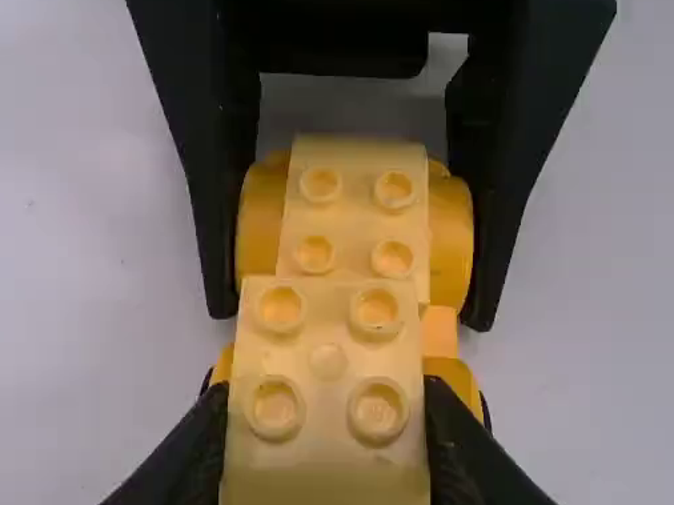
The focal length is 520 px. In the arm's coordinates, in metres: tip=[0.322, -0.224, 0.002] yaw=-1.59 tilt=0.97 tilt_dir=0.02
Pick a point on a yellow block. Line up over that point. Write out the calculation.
Yellow block: at (327, 420)
Going straight down, the gripper lands at: (327, 408)
Error right in the picture ≈ 0.000 m
Error up in the picture ≈ -0.003 m
Picture right, in the arm's axes = (cos(yaw), sin(yaw)) = (cos(-1.59), sin(-1.59)) = (-0.019, -1.000)
Picture up, in the arm's axes = (-sin(yaw), cos(yaw)) = (1.000, -0.019)
Move = error right × picture right + error up × picture up = 0.000 × (-0.019, -1.000) + (-0.003) × (1.000, -0.019) = (-0.003, 0.000) m
Target = tip + move = (0.322, -0.224) + (-0.003, 0.000) = (0.319, -0.224) m
Distance to move = √((-0.003)² + 0.000²) = 0.003 m
Lined up to begin with (within 0.02 m)? 0.003 < 0.02, so yes
